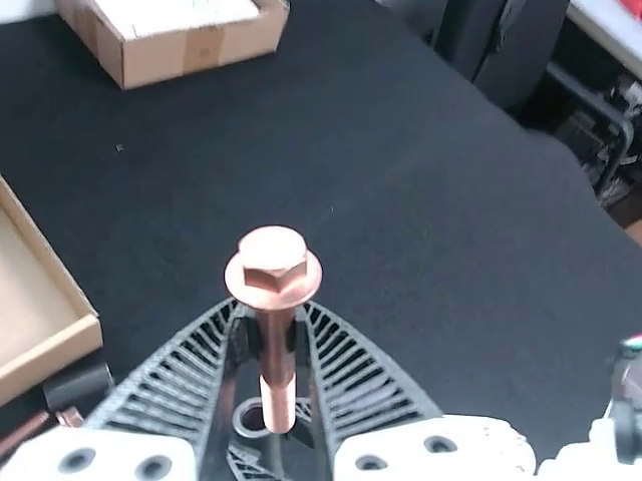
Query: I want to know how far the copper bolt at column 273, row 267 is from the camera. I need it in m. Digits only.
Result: 0.103
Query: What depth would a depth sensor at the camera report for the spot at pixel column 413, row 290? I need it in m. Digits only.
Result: 0.395
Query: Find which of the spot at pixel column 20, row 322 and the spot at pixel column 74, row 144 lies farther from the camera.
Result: spot at pixel column 74, row 144
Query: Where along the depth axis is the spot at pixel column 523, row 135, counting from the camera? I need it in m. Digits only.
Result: 0.597
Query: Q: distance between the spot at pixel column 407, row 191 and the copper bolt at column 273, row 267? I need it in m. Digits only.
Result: 0.376
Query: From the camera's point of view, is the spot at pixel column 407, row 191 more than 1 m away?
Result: No
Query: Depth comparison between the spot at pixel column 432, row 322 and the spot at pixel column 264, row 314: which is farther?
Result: spot at pixel column 432, row 322
